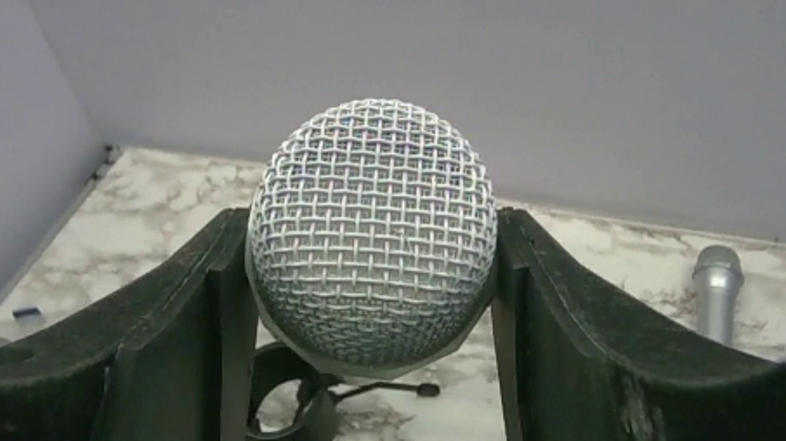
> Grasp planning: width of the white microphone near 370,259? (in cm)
4.3 cm
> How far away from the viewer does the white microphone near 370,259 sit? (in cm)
10.4 cm
